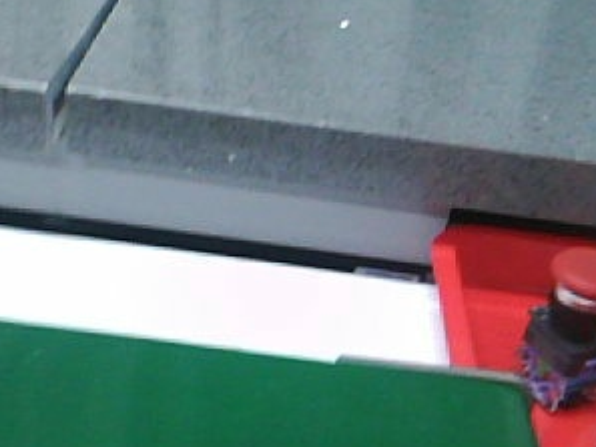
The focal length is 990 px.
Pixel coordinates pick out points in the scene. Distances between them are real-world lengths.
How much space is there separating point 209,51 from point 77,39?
7.7 centimetres

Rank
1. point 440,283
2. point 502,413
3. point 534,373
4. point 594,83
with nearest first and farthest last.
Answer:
1. point 502,413
2. point 534,373
3. point 440,283
4. point 594,83

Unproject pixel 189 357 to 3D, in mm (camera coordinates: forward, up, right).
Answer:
(381, -52, -42)

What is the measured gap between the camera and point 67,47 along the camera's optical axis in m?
0.566

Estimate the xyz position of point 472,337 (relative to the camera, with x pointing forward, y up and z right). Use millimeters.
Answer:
(535, -62, 94)

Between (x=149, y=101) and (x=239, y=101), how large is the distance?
4.9 centimetres

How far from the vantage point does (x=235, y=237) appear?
581 millimetres

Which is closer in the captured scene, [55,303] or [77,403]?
[77,403]

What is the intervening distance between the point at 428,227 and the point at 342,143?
0.078 meters

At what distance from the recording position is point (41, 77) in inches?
20.68

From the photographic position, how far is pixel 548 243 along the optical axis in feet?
1.837

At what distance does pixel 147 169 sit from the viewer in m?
0.555

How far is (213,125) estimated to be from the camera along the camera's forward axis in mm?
523

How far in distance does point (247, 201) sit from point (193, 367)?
20.1 cm

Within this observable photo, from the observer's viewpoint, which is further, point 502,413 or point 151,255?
point 151,255

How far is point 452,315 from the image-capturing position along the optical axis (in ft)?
1.638

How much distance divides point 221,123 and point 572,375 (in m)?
0.217

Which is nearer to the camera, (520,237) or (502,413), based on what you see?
(502,413)

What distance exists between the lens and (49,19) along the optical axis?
1.971 ft

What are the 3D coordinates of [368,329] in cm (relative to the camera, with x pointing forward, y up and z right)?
(53.3, -5.8, 3.8)

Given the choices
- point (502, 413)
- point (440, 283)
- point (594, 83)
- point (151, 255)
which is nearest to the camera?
point (502, 413)

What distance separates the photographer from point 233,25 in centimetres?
63.6

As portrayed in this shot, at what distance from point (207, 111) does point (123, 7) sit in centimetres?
15.3
